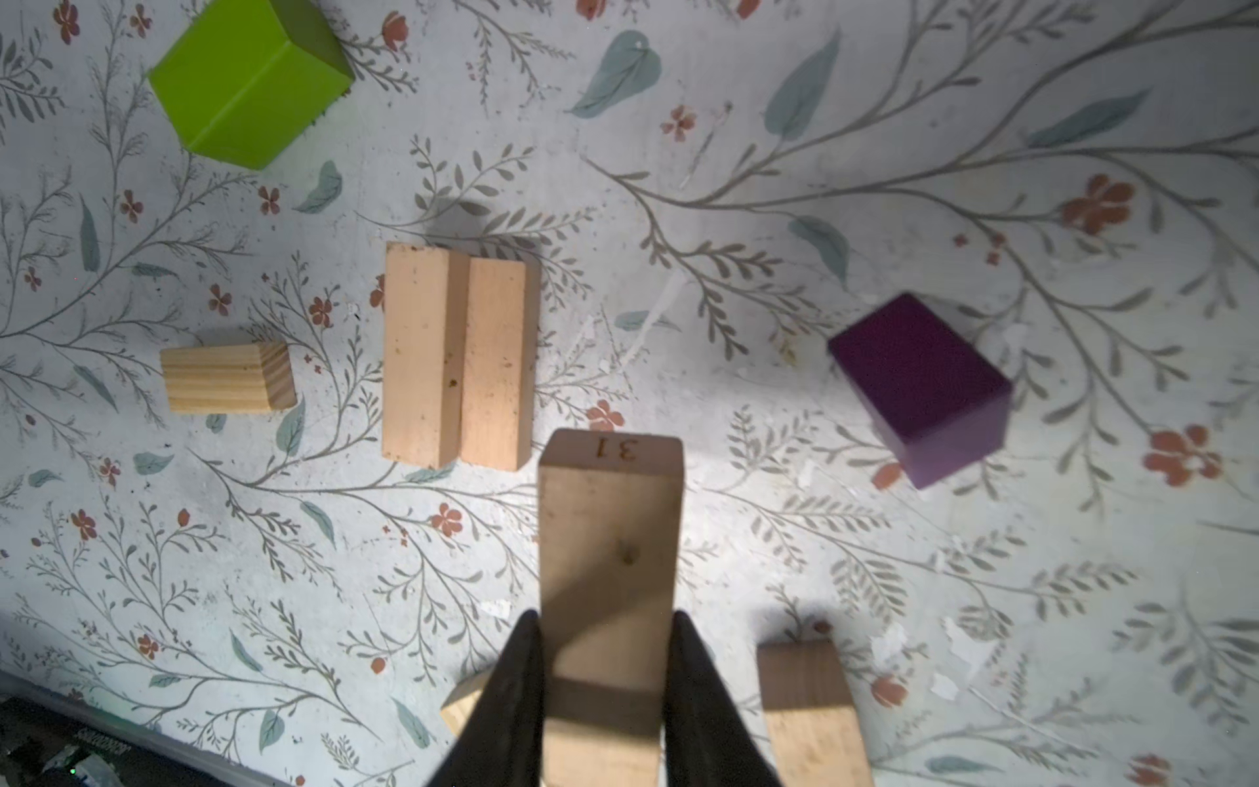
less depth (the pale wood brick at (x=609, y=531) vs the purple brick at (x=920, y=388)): pale wood brick
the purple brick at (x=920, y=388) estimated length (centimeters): 5.5
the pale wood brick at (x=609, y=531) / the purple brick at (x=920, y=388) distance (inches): 4.2
